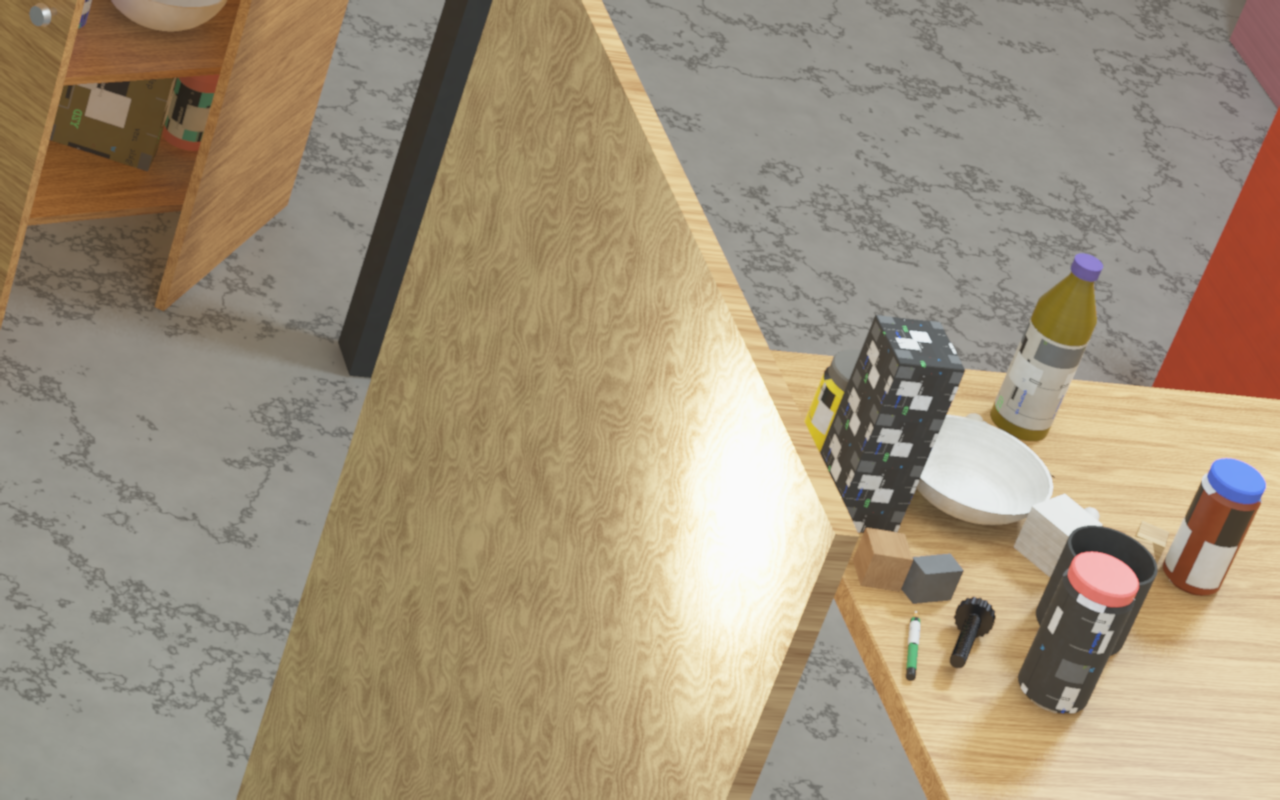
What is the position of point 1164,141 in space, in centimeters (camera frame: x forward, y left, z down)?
(643.7, -86.4, -42.6)

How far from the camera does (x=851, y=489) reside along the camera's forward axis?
3733 mm

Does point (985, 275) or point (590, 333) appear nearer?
point (590, 333)

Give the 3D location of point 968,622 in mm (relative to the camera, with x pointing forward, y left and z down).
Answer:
(3656, -307, 208)

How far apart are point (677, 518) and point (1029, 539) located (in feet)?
2.46

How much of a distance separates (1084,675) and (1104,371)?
2.21m

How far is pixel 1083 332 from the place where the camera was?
12.899 feet

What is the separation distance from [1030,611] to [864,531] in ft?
0.60

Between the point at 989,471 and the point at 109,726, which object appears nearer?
the point at 989,471

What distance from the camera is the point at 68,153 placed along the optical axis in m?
5.37

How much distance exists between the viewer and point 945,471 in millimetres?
3899

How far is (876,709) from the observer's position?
490.4cm

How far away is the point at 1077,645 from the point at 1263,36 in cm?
333.0

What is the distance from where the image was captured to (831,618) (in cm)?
503.7

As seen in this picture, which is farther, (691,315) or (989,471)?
(989,471)

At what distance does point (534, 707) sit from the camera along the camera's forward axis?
341.0cm

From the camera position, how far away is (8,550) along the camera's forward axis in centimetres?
464.0
